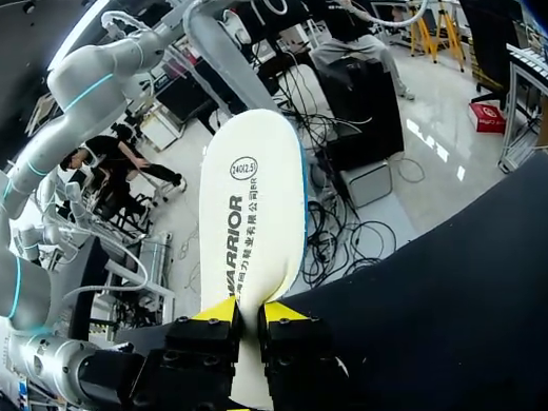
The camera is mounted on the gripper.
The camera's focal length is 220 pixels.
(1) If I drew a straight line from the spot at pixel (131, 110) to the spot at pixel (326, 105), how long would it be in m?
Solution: Approximately 5.88 m.
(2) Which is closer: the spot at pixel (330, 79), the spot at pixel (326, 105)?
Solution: I'd say the spot at pixel (330, 79).
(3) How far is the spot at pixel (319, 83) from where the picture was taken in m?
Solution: Depth: 1.23 m.
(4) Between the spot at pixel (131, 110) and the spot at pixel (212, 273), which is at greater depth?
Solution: The spot at pixel (131, 110) is farther.
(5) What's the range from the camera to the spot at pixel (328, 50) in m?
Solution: Close to 1.44 m.
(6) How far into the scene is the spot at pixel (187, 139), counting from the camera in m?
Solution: Maybe 3.31 m.
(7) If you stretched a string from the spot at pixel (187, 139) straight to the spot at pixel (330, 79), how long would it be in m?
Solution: Estimated: 2.82 m.
